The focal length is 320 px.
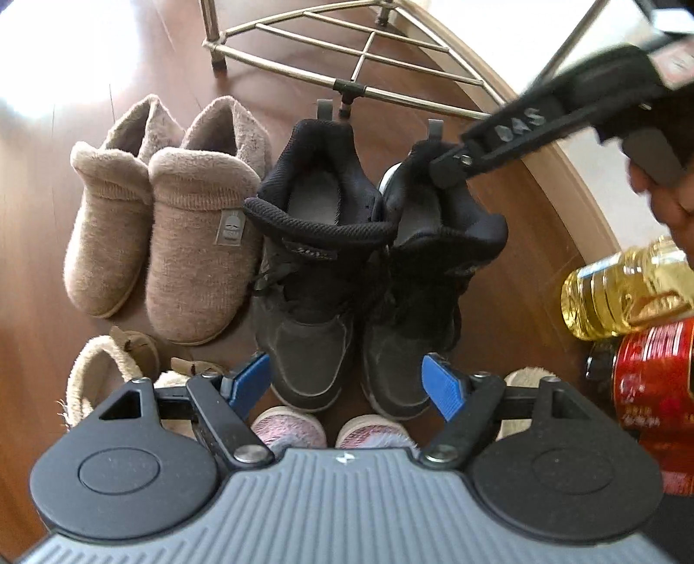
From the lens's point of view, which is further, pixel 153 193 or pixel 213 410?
pixel 153 193

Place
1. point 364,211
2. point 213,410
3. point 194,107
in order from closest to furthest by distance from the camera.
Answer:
1. point 213,410
2. point 364,211
3. point 194,107

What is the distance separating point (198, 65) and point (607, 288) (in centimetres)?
71.3

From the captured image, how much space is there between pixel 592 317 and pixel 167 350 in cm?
54.1

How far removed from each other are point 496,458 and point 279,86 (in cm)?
52.4

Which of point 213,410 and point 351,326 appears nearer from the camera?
point 213,410

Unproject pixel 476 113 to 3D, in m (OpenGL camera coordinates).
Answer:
(0.180, 0.241, -0.388)

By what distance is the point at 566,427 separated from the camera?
0.199 feet

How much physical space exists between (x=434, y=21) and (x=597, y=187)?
39.3cm

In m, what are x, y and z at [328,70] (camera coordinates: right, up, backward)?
(-0.030, 0.351, -0.452)

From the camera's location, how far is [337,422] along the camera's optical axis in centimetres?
33.3

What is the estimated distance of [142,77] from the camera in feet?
1.34

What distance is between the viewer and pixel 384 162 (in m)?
0.42

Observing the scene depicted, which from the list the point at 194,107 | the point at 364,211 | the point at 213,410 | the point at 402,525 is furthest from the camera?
the point at 194,107

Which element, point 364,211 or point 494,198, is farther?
point 494,198

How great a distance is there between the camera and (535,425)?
0.07m

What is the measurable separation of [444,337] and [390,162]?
0.25 m

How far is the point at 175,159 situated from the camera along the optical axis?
0.782ft

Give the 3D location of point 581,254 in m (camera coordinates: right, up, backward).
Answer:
(0.386, 0.049, -0.439)

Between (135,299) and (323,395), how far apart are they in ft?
0.82

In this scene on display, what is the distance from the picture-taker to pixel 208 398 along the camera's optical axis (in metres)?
0.08

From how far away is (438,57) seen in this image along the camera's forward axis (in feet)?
1.55

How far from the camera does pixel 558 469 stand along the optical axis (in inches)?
1.89
